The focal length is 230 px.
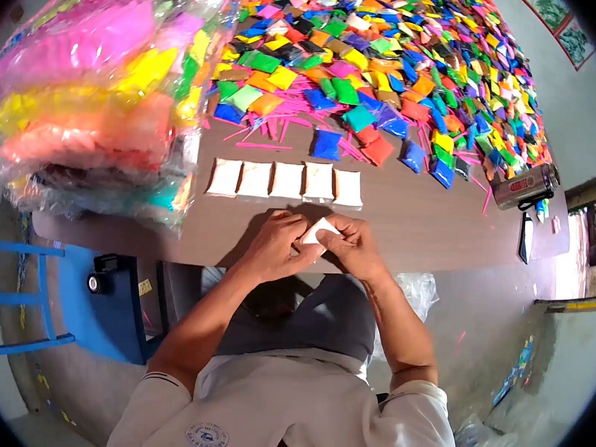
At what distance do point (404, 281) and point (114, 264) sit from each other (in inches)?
38.79

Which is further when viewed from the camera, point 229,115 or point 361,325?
point 361,325

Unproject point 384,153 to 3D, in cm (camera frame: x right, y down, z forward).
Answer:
(17.3, -13.9, 42.1)

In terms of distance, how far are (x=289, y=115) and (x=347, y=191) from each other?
0.635 ft

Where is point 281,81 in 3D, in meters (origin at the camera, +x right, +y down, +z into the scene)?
(-0.033, -0.308, 0.426)

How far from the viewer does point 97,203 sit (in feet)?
0.843

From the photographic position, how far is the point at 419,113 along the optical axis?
449mm

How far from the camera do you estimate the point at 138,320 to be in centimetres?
51.8

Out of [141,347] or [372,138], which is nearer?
[372,138]

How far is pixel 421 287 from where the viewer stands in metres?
0.773

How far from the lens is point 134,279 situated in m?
0.548

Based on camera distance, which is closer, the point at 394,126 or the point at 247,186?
the point at 247,186

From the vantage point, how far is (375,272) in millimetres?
313

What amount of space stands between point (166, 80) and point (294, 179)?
272mm

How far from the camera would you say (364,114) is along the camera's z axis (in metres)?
0.415

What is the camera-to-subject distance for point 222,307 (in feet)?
0.997

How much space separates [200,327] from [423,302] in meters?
0.807

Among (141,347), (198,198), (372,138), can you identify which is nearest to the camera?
(198,198)

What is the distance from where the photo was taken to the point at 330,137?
416 millimetres

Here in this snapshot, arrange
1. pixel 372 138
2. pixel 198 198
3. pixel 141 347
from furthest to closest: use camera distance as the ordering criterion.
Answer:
pixel 141 347
pixel 372 138
pixel 198 198

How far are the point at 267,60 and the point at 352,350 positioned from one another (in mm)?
674

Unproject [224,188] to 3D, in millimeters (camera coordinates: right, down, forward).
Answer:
(-129, -60, 382)

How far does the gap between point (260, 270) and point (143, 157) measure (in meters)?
0.214
